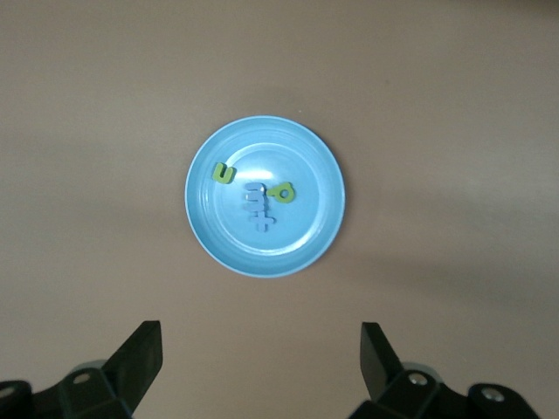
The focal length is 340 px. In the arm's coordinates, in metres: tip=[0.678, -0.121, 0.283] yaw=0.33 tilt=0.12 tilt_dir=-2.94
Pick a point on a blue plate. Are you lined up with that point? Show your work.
Blue plate: pixel (306, 161)
Going straight down, the gripper lands at: (300, 246)
Gap right in the image ≈ 0.008 m
Gap up in the image ≈ 0.107 m
Image right, in the arm's axes = (cos(yaw), sin(yaw)) = (cos(0.33), sin(0.33)) = (0.946, 0.324)
Image up, in the arm's axes = (-sin(yaw), cos(yaw)) = (-0.324, 0.946)
Move = gap right × image right + gap up × image up = 0.008 × (0.946, 0.324) + 0.107 × (-0.324, 0.946) = (-0.027, 0.104) m
Goal = tip + move = (0.678, -0.121) + (-0.027, 0.104) = (0.651, -0.017) m
Distance to move = √((-0.027)² + 0.104²) = 0.107 m
Lined up (within 0.02 m)? 0.107 ≥ 0.02, so no
